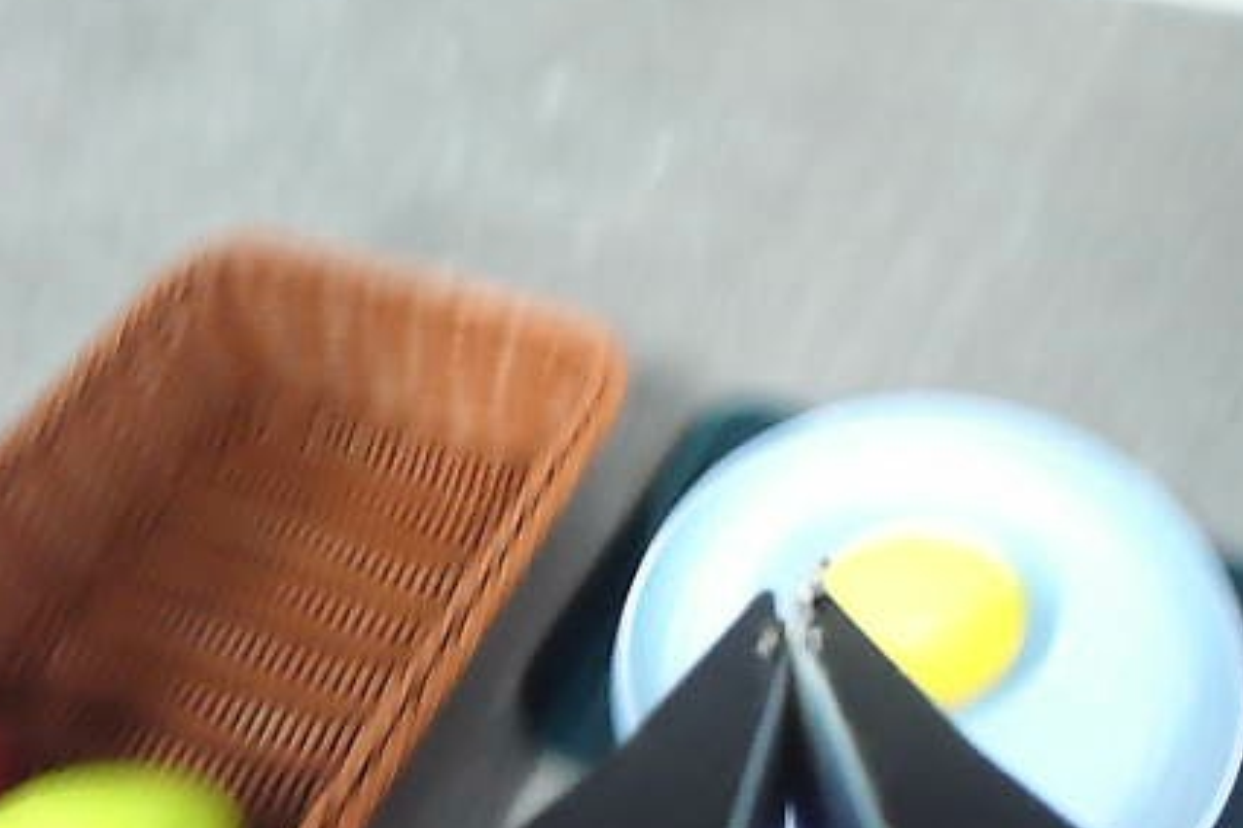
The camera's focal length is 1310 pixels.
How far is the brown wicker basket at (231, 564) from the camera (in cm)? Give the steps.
True size: about 19.3 cm
Opposite edges: (82, 756), (377, 263)
Apparent size = sqrt((377 - 82)^2 + (756 - 263)^2) = 575 px
Distance = focal length * true size / apparent size = 1310 * 19.3 / 575 = 44.0 cm
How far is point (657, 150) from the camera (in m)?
0.650
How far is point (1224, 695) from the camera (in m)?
0.405
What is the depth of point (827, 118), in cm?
66.0
